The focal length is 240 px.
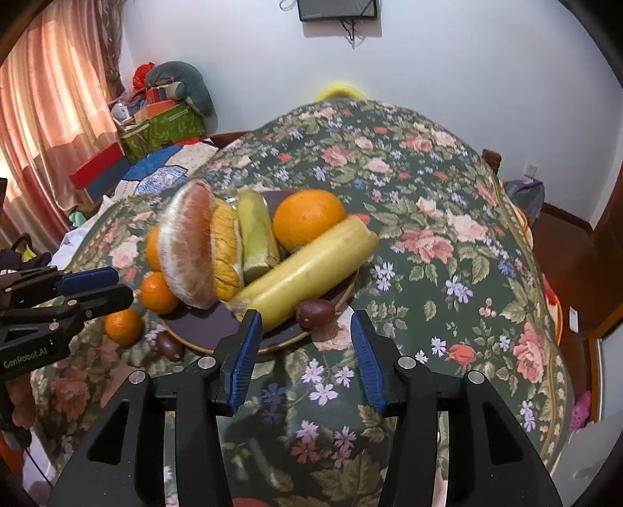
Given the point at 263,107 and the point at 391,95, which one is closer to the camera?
the point at 391,95

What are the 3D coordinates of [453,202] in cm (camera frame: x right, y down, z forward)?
(19.4, -7.3, 26.4)

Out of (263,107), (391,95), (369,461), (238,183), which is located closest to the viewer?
(369,461)

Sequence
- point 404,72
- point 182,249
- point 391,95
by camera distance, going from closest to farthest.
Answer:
point 182,249, point 404,72, point 391,95

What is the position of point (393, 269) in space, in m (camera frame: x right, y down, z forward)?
(0.076, 0.009, 0.196)

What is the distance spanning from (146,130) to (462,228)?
1.652 m

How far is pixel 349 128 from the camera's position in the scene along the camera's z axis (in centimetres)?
41.3

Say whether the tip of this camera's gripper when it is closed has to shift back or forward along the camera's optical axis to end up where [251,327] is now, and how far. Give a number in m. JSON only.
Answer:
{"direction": "back", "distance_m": 0.026}

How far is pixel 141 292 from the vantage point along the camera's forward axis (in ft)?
0.524

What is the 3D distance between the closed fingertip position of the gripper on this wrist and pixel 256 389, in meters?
0.058

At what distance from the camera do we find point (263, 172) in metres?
0.366

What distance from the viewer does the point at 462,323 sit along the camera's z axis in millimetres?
161

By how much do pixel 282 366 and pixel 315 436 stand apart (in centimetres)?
5.2

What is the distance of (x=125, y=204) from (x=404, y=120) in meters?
0.593

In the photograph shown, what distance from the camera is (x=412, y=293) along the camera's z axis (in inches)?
7.09

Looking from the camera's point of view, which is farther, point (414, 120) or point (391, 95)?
point (391, 95)

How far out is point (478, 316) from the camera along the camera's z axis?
0.534 ft

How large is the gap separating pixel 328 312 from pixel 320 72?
1388mm

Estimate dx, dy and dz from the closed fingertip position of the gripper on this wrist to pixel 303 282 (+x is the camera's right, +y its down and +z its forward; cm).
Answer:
(-0.2, -2.2, 2.1)

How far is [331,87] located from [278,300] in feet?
4.436

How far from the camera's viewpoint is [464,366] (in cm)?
13.5

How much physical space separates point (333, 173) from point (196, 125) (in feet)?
5.080

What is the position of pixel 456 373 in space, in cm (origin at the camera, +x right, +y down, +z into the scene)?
(10.9, 8.2, 13.3)

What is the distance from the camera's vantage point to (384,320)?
165 mm

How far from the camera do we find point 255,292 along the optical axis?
0.147 meters

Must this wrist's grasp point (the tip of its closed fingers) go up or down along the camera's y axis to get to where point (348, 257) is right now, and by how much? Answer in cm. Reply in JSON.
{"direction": "up", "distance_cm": 3.7}

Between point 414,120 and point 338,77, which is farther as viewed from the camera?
point 338,77
